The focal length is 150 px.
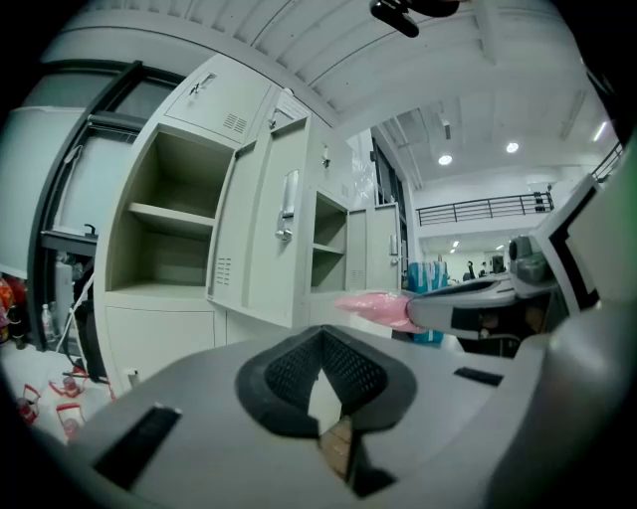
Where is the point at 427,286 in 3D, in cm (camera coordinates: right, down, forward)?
(114.1, 35.5, 137.3)

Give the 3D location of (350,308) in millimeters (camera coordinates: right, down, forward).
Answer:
(35, 62, 159)

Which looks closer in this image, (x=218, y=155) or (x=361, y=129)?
(x=218, y=155)

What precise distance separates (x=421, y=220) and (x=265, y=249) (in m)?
6.861

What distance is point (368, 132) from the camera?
2.400 metres

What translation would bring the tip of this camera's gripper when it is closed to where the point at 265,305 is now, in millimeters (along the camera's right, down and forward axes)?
(-100, 35, 127)

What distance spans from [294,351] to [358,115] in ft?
6.340

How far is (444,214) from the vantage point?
487.2 cm

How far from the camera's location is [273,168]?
0.936 ft

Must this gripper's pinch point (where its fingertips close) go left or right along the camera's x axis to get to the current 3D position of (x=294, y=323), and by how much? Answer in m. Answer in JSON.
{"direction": "left", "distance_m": 0.045}

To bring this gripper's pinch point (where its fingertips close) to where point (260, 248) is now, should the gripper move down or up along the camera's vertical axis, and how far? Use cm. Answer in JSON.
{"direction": "up", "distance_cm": 6.3}

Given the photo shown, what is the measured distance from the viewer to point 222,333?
0.312m

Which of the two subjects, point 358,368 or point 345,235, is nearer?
point 358,368

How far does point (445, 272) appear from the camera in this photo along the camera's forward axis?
1.310 metres

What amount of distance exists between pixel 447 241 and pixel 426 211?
147.8cm

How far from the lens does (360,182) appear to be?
3.253 ft

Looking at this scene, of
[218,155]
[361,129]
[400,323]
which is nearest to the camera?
[400,323]

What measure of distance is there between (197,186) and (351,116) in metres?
1.649

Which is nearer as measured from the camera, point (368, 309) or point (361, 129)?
point (368, 309)

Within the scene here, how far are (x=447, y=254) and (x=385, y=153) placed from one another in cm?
438.1

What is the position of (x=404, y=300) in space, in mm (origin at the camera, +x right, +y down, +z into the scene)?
(92, 51, 146)

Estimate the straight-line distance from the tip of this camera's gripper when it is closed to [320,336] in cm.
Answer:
1.4

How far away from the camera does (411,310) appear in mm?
130

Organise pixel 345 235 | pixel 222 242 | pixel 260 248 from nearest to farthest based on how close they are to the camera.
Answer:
pixel 260 248 < pixel 222 242 < pixel 345 235

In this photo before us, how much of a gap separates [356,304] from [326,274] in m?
0.721

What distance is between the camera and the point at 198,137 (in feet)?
0.913

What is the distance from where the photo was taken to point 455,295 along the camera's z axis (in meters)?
0.100
